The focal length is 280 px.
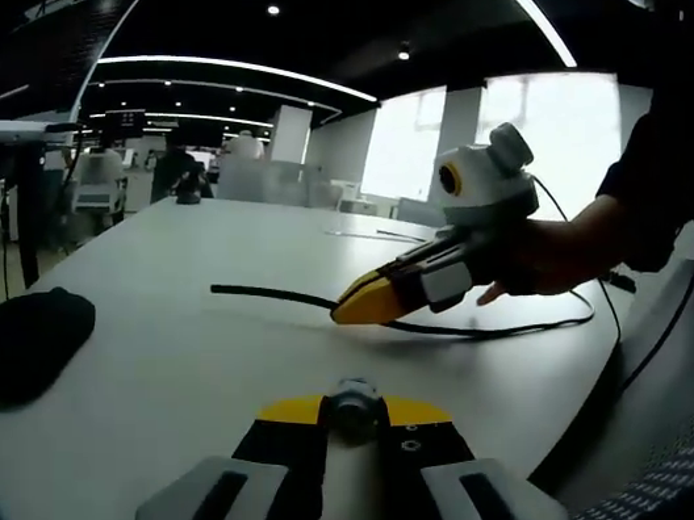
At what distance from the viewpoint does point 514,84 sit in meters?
2.251

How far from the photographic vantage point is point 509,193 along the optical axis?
0.168 m

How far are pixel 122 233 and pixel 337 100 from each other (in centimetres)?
600.8

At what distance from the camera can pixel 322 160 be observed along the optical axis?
6402 mm

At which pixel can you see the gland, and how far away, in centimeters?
(354, 406), 10.6 centimeters

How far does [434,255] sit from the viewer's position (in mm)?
216

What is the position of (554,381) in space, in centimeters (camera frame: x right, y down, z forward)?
(17.3, 10.0, 16.8)

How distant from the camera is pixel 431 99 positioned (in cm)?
345.9

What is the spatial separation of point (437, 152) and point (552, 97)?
1.777 m

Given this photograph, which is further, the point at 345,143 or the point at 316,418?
the point at 345,143

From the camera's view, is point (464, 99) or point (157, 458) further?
point (464, 99)

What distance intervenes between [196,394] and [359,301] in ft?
0.389

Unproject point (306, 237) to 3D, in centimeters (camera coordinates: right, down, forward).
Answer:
(-8.4, -4.8, 57.8)

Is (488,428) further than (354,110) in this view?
No

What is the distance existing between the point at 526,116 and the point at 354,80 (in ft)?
10.048

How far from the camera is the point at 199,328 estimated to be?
0.173 meters

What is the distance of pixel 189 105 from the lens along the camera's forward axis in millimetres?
5090

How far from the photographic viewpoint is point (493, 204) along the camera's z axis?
0.554ft
